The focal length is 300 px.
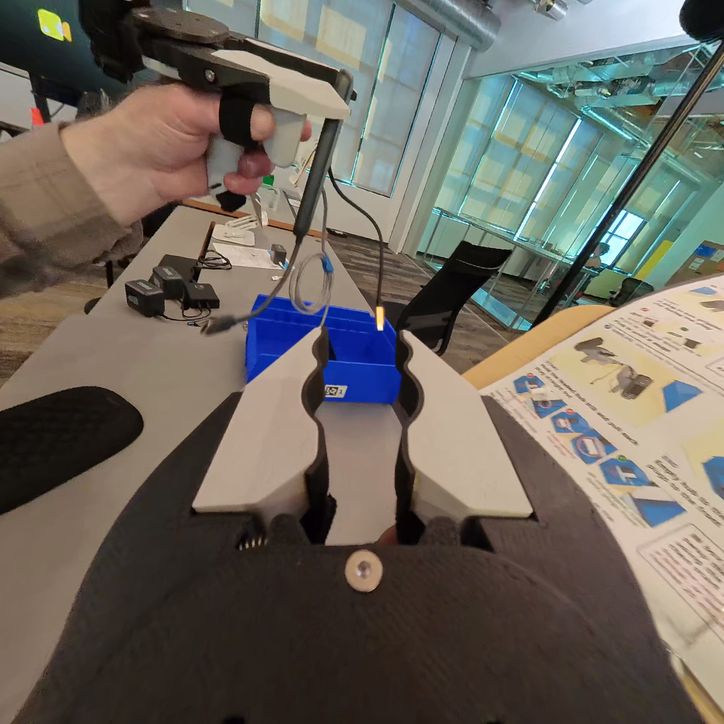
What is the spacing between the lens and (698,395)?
276 millimetres

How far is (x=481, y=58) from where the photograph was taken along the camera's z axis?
384.8 centimetres

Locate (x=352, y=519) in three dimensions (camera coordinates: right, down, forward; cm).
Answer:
(-1.2, 20.3, 39.2)

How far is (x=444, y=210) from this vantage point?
4.96 meters

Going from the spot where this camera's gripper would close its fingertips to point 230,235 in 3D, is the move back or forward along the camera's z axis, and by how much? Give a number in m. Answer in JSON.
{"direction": "forward", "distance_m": 1.176}

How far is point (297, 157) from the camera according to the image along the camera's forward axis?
3.93 m

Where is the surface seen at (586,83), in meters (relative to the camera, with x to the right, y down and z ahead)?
(2.920, -3.616, 3.949)

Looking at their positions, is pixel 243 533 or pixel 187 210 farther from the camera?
pixel 187 210

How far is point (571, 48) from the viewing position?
279.4 cm

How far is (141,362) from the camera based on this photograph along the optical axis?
0.51 meters

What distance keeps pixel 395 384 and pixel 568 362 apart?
0.943 ft

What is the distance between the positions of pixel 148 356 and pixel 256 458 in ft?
1.86

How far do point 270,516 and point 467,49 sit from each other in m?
5.77

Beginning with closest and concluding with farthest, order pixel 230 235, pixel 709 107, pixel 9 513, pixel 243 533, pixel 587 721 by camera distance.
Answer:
pixel 587 721, pixel 243 533, pixel 9 513, pixel 230 235, pixel 709 107

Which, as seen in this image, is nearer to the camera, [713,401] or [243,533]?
[243,533]

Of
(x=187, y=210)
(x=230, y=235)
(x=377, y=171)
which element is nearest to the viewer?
(x=230, y=235)

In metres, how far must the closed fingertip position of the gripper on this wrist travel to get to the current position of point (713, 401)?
0.34

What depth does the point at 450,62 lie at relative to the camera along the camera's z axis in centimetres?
416.2

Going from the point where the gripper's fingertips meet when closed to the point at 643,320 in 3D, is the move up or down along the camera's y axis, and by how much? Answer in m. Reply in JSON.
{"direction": "up", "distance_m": 0.032}

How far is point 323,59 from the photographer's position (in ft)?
12.67

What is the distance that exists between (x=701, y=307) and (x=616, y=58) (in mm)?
4704

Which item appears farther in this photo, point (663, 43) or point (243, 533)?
point (663, 43)

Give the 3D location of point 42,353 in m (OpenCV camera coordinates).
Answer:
(-0.484, -0.013, 0.460)

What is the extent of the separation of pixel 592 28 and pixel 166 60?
13.779 ft

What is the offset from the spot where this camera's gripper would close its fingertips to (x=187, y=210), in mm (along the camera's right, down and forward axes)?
(-848, -724, 1326)

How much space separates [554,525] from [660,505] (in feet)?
0.94

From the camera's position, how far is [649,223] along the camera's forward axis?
496.5cm
